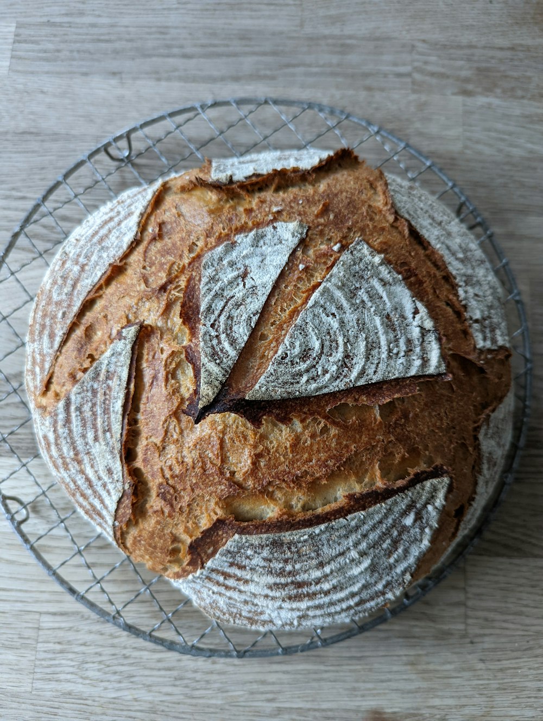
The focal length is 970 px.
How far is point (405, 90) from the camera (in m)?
0.603
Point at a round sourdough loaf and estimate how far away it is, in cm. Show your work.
Position in the image: (275, 384)
Edge pixels: (48, 276), (494, 485)
Apparent size = √((494 − 48)² + (485 − 276)²) = 493 px
True size ≈ 23.5 cm
Depth = focal length × true size ÷ apparent size = 970 × 23.5 ÷ 493 = 46.2 cm
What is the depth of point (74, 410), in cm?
47.4
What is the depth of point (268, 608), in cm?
47.8
